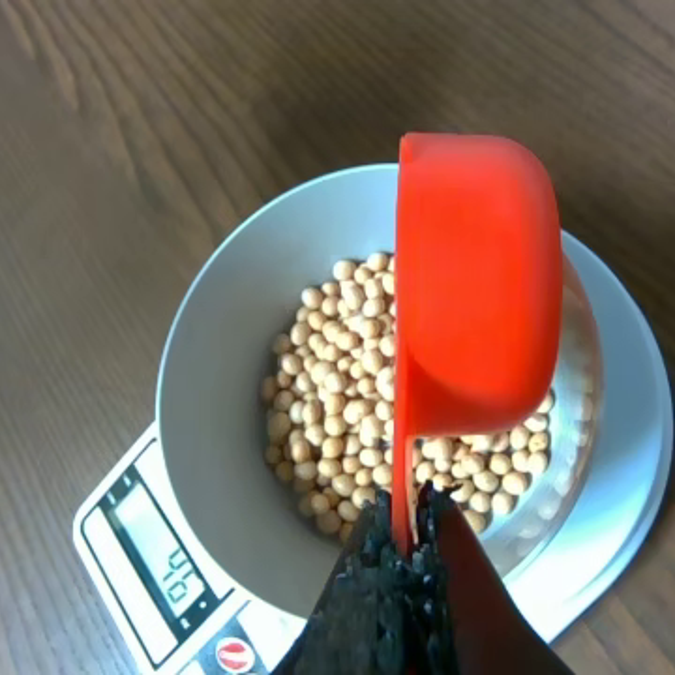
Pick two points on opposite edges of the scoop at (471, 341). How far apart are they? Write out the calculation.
True size ≈ 2.9 cm
Endpoints: (395, 341), (557, 343)
Size in the image = √((557 - 395)² + (343 - 341)²) = 162 px
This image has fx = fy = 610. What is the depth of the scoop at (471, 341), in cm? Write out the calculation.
Distance = focal length · true size / size in the image = 610 · 2.9 / 162 = 10.9 cm
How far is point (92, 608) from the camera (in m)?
0.252
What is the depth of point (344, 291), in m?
0.198
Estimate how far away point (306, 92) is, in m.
0.292
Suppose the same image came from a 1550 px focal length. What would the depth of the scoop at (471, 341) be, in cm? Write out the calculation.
Distance = focal length · true size / size in the image = 1550 · 2.9 / 162 = 27.7 cm
